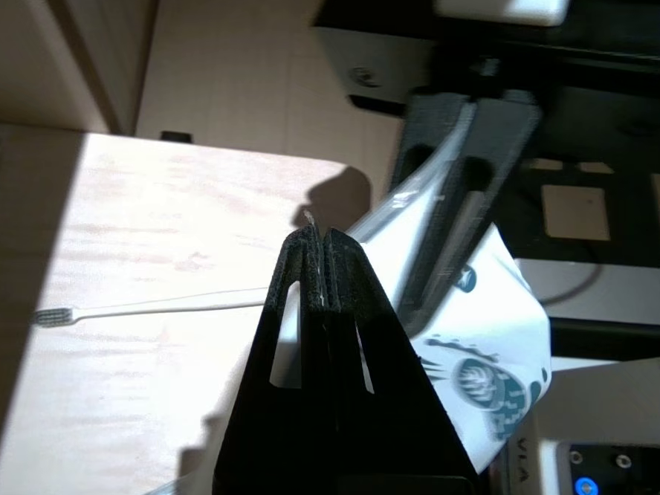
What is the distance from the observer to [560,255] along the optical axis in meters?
0.447

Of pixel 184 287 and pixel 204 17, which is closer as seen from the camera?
pixel 184 287

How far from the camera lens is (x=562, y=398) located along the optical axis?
33.6 centimetres

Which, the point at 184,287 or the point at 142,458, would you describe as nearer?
the point at 142,458

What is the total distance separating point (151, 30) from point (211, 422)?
1.214 metres

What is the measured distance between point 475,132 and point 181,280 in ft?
0.674

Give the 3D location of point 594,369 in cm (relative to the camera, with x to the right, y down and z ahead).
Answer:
(15.6, 7.3, 30.4)

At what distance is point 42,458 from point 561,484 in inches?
13.46

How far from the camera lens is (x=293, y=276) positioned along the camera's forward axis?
114 millimetres

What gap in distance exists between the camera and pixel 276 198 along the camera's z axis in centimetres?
33.1

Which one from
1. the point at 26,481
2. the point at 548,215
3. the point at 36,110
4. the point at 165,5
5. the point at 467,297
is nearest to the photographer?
the point at 467,297

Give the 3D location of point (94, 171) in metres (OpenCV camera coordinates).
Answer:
(-0.160, -0.052, 0.313)

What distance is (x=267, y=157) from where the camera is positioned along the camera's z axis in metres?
0.341

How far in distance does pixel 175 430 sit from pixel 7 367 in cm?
10.5

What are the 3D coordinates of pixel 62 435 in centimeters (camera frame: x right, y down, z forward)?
(-15.1, 10.7, 25.6)

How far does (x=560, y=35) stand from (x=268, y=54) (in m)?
1.214

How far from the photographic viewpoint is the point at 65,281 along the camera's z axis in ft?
0.937

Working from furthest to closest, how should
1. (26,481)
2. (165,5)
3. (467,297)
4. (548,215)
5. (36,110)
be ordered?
(165,5) → (548,215) → (36,110) → (26,481) → (467,297)

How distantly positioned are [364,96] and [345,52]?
0.94 inches

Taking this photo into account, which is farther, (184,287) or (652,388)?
(184,287)

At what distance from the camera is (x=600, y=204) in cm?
47.5

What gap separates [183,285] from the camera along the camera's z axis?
298mm

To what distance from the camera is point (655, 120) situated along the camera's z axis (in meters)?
0.154
